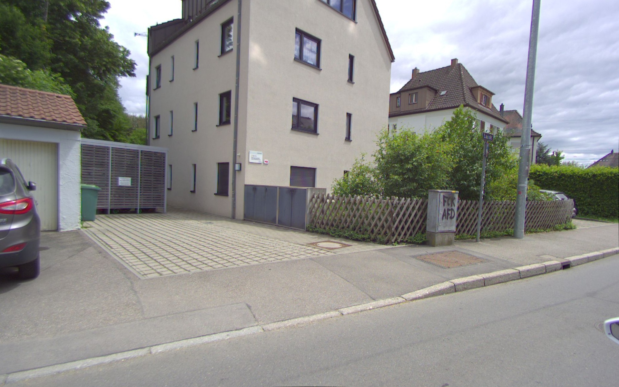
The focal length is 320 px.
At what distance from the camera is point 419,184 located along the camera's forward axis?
8.56 meters

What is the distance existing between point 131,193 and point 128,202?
0.31m

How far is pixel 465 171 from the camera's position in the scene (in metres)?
9.01

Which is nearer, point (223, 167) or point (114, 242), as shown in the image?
point (114, 242)

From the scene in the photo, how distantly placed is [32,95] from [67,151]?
82.8 inches

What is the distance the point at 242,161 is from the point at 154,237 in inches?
197

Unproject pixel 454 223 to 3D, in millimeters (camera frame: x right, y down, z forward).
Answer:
(4427, 810, 9863)

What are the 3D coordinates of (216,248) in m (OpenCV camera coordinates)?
(-1.97, 1.05, 6.59)

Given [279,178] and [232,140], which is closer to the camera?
[232,140]

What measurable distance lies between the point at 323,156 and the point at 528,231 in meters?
8.41

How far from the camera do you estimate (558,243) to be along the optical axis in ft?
29.3

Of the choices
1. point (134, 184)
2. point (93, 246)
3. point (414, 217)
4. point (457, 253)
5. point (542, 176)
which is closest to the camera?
point (93, 246)

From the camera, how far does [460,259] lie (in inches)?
255

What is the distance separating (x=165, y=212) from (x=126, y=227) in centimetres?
386

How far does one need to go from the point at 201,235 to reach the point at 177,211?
5554 millimetres

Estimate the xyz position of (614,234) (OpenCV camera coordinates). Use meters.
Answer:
(10.82, 1.34, 11.33)

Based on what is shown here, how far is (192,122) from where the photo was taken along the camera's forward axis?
15071 millimetres

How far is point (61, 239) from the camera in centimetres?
684

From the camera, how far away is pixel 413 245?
7390 millimetres

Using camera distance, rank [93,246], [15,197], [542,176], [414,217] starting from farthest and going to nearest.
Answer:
1. [542,176]
2. [414,217]
3. [93,246]
4. [15,197]

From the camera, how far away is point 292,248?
6736 mm

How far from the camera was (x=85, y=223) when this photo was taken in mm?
8703
